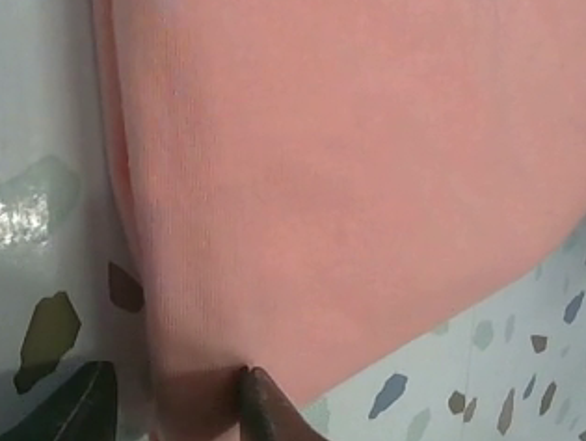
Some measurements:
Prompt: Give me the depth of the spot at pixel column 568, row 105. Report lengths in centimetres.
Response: About 23.7 cm

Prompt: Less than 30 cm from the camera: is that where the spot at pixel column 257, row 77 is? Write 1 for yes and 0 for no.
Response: 1

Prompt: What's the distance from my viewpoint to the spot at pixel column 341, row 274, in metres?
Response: About 0.168 m

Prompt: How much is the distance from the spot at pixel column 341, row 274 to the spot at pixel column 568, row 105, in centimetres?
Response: About 11.2 cm

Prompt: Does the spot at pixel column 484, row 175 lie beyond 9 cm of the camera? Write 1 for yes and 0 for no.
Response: 1

